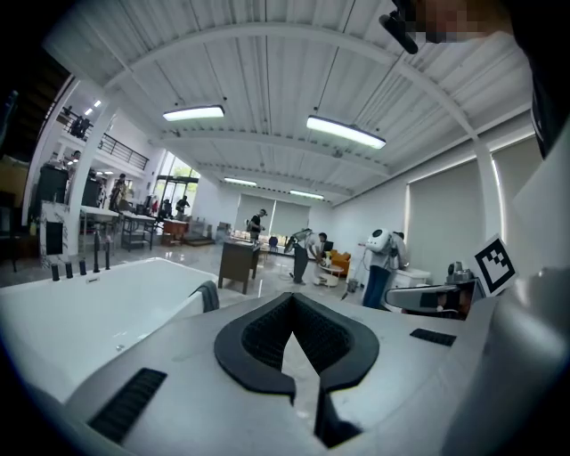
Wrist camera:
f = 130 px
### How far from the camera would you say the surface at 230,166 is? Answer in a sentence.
Its depth is about 4.19 m.

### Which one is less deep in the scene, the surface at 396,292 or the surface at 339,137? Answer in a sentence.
The surface at 396,292 is closer to the camera.

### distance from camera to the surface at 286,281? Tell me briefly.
2.92 m from the camera.

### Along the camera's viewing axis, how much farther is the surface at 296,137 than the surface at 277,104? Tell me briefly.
About 0.75 m further away.

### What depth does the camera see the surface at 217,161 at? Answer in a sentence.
That's 3.85 m.

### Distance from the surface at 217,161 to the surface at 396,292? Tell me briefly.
Just about 5.01 m.

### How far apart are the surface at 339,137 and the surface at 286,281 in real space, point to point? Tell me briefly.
Looks like 3.15 m.

